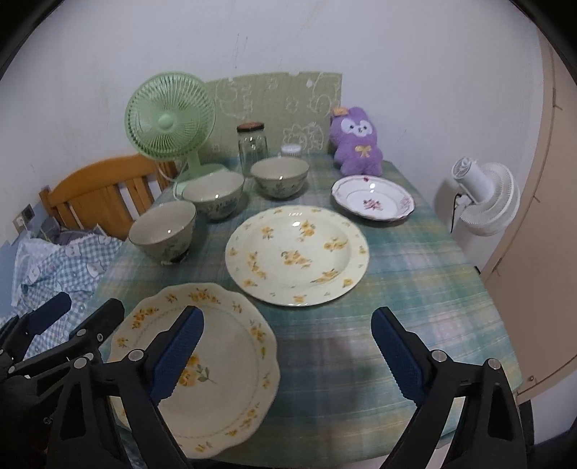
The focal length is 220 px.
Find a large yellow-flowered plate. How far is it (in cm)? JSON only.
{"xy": [289, 254], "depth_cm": 34.7}
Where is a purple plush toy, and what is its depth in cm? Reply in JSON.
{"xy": [353, 134], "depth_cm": 51.8}
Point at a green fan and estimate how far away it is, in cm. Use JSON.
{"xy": [171, 113], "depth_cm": 35.4}
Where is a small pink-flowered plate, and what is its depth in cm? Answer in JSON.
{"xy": [371, 197], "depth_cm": 46.5}
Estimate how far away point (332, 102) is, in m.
0.55
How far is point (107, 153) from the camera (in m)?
0.60
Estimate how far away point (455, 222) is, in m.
0.63
